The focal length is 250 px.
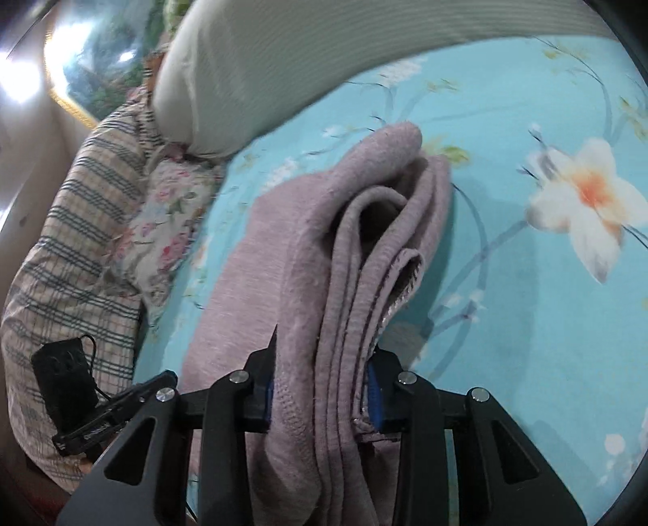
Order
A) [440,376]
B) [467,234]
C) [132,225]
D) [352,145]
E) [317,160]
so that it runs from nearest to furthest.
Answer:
[440,376] → [467,234] → [352,145] → [317,160] → [132,225]

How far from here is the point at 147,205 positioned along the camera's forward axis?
1.689ft

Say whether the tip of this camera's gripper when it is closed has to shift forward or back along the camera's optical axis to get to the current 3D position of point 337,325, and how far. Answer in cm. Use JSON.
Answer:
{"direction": "back", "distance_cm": 4.2}

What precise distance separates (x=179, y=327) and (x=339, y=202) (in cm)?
39.3

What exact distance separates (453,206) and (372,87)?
0.230 m

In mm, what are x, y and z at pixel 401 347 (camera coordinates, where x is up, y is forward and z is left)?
(-48, 139, -47)

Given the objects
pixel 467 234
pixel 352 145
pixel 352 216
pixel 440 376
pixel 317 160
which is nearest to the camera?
pixel 352 216

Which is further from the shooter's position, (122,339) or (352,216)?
(122,339)

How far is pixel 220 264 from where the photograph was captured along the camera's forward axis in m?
0.357

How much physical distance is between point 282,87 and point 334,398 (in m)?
0.462

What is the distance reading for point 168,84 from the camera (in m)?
0.373

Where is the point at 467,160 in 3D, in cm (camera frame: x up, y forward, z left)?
(8.5, 16.1, -11.5)

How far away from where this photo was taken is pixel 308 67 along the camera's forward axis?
0.307 m

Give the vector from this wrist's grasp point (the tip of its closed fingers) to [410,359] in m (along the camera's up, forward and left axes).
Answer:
(-0.016, 0.002, -0.049)

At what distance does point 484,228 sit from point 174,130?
0.716m

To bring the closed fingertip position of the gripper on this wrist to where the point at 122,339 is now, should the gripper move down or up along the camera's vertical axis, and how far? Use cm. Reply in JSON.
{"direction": "down", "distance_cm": 14.2}

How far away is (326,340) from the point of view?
3.30 inches

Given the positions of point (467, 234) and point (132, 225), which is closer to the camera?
point (467, 234)

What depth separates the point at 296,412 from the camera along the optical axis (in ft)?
0.233

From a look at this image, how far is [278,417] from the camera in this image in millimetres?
68

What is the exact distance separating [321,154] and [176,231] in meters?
0.431

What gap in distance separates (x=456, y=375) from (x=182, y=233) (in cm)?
61.1

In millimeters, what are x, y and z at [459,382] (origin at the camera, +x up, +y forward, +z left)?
(-60, 106, -71)

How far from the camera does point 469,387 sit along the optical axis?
3.95 inches

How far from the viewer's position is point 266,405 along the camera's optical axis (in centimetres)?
6.9

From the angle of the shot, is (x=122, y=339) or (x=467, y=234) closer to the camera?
(x=467, y=234)

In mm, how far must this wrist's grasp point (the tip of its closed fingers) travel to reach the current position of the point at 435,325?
64
